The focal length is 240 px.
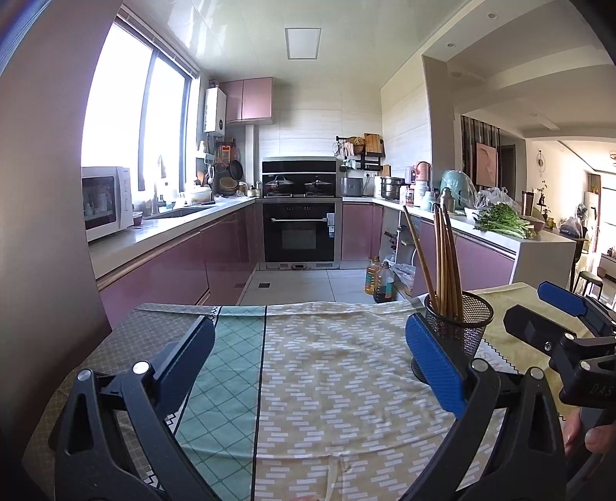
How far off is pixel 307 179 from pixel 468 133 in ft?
8.869

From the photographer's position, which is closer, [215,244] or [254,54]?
[215,244]

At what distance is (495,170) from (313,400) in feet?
14.055

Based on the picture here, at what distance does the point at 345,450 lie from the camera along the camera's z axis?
15.5 cm

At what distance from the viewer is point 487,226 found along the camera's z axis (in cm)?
78.5

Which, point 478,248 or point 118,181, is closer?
point 118,181

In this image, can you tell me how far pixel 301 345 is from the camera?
1.032 feet

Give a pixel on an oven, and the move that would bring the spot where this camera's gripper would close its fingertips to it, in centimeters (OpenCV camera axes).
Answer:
(300, 231), offset (-9.7, -22.4, 235.4)

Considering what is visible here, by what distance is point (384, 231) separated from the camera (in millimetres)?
2191

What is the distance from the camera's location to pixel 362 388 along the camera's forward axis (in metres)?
0.235

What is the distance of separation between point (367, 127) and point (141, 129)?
2549mm

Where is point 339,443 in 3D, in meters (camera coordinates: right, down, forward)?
(0.027, 0.180, 0.163)

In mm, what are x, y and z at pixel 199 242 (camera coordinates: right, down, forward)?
(-529, -31, 1046)

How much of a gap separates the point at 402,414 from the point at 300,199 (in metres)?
2.303

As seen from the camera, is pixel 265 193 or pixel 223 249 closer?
pixel 223 249

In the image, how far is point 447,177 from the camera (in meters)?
1.555

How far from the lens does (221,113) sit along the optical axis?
220.1cm

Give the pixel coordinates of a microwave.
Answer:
(105, 200)

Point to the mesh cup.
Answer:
(460, 328)

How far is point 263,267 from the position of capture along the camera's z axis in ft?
8.449
